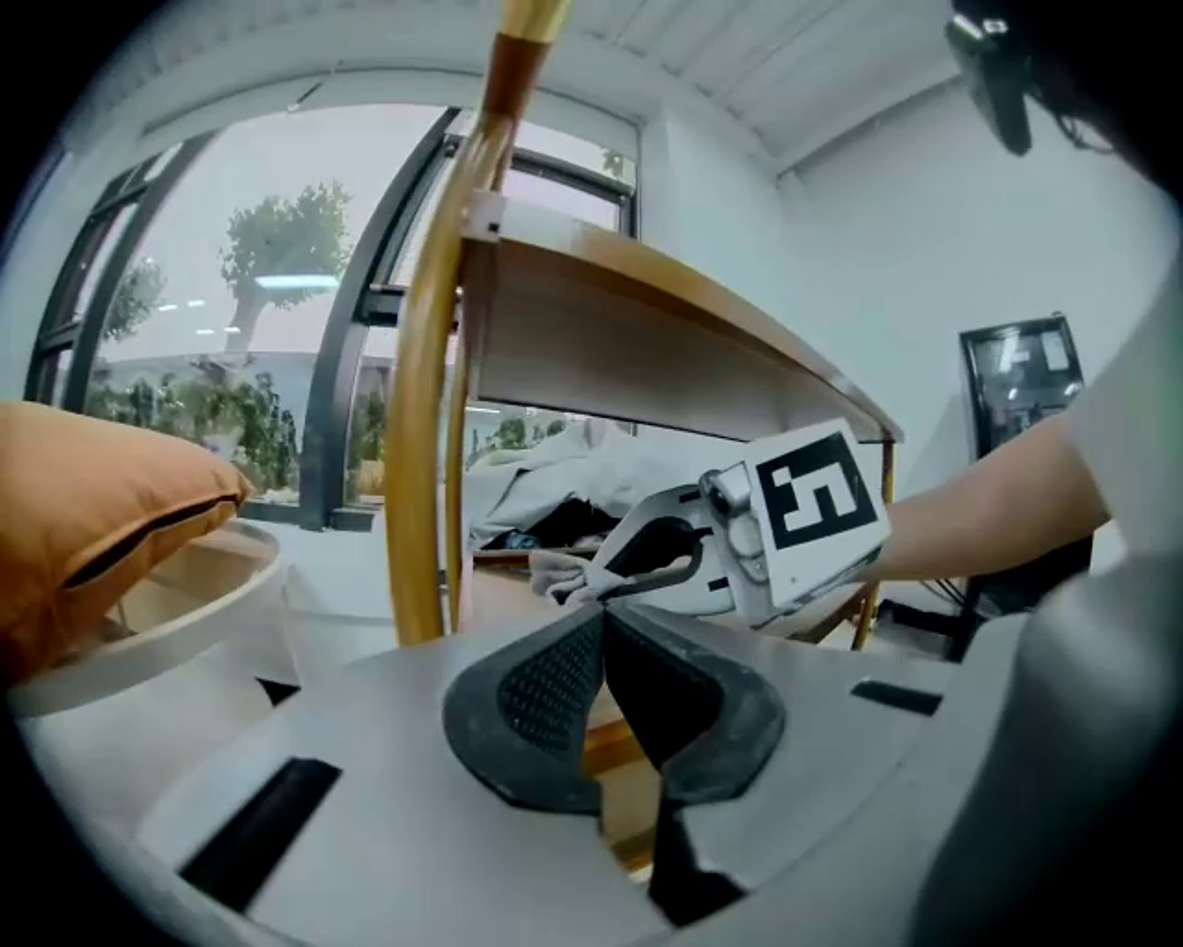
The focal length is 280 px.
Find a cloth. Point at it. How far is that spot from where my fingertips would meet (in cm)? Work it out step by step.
Where the fingertips would meet: at (616, 598), depth ≈ 11.0 cm
Cloth: at (561, 578), depth ≈ 17.0 cm
Ahead = object depth - fingertip depth = 17.0 - 11.0 = 6.0 cm
Right of the fingertips ≈ -3.1 cm
Down from the fingertips ≈ 1.5 cm
Distance = √(ahead² + right² + down²) = √(6.0² + (-3.1)² + 1.5²) = 6.9 cm
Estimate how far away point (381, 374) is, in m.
0.71
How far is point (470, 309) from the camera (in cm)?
11.9
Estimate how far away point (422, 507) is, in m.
0.09
